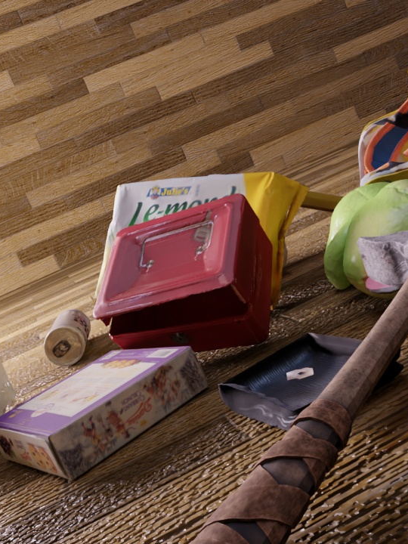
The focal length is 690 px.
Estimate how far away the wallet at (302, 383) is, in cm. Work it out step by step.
Edge pixels: (255, 420), (398, 353)
Real size ≈ 10.8 cm
Size in pixels = √((398 - 255)² + (420 - 353)²) = 158 px
Depth = focal length × real size / size in pixels = 690 × 10.8 / 158 = 47.2 cm
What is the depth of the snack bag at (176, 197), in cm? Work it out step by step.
Edge pixels: (106, 232), (285, 239)
Real size ≈ 20.5 cm
Size in pixels = √((285 - 106)² + (239 - 232)²) = 179 px
Depth = focal length × real size / size in pixels = 690 × 20.5 / 179 = 79.0 cm
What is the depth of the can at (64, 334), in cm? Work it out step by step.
Edge pixels: (67, 310), (67, 366)
Real size ≈ 7.9 cm
Size in pixels = 366 - 310 = 56 px
Depth = focal length × real size / size in pixels = 690 × 7.9 / 56 = 97.3 cm
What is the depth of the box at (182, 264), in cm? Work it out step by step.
Edge pixels: (93, 307), (271, 307)
Real size ≈ 17.5 cm
Size in pixels = 271 - 93 = 178 px
Depth = focal length × real size / size in pixels = 690 × 17.5 / 178 = 67.8 cm
